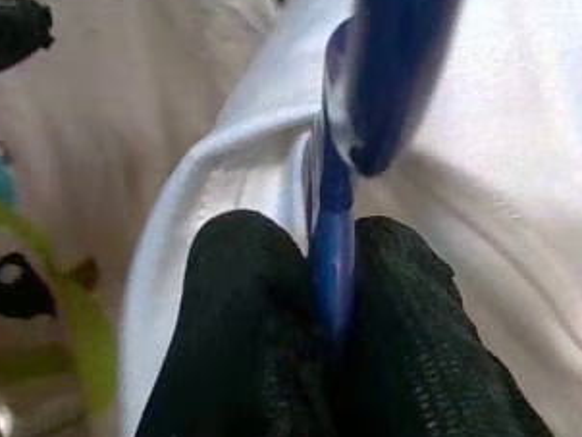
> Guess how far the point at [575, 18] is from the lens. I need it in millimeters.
approx. 142 mm
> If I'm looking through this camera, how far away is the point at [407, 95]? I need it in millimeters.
approx. 69 mm
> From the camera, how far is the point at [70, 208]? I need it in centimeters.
approx. 63.0 cm
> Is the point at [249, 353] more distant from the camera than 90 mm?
no
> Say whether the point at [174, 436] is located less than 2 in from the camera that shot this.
no
